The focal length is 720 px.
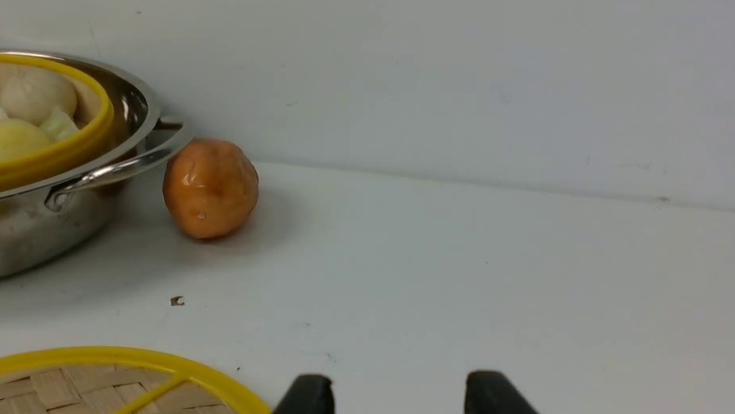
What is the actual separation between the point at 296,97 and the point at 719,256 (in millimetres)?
351

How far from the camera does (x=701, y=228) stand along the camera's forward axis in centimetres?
55.9

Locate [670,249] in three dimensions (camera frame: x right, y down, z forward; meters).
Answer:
(0.223, 0.031, 0.527)

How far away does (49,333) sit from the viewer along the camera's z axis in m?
0.402

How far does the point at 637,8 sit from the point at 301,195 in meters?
0.286

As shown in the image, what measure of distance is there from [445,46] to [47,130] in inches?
11.70

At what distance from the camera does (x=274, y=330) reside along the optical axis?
414mm

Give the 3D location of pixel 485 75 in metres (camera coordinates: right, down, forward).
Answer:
(0.093, -0.103, 0.571)

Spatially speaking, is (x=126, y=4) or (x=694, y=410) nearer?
(x=694, y=410)

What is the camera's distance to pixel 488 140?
1.960ft

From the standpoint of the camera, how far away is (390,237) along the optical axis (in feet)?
1.706

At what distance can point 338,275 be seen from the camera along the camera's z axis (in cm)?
47.2

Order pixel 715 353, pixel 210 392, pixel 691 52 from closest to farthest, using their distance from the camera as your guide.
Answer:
pixel 210 392 < pixel 715 353 < pixel 691 52

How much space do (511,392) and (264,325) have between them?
326 millimetres

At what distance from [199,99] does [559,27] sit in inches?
11.87

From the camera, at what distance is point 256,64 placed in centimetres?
60.1

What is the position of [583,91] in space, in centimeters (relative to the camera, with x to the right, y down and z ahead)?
(16.8, -8.9, 56.4)

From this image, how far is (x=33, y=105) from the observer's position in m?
0.529

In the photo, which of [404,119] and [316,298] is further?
[404,119]

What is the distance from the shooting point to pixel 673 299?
0.467 metres

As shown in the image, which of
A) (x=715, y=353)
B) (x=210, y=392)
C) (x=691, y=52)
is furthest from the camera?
(x=691, y=52)

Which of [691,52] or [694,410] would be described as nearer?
[694,410]

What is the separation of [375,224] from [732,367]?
0.253 meters
